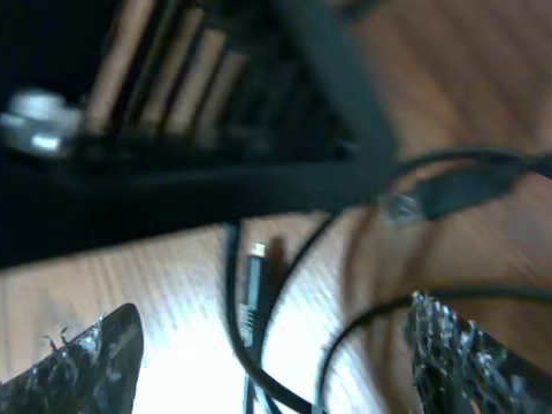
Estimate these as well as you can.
Out of the spot at pixel (439, 373) and the spot at pixel (490, 91), the one further from the camera is the spot at pixel (490, 91).
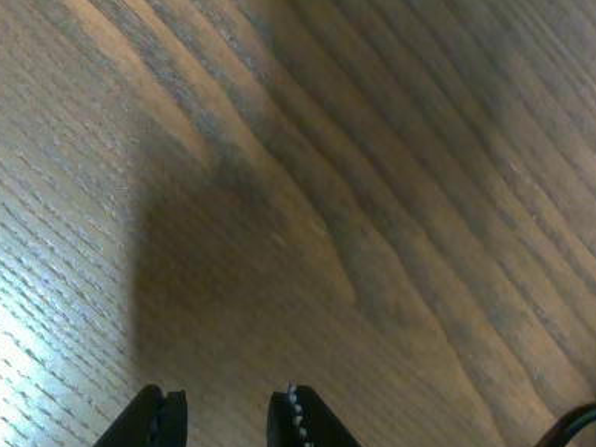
Out of the spot at pixel (155, 128) and the spot at pixel (372, 417), the one further from the camera is the spot at pixel (372, 417).
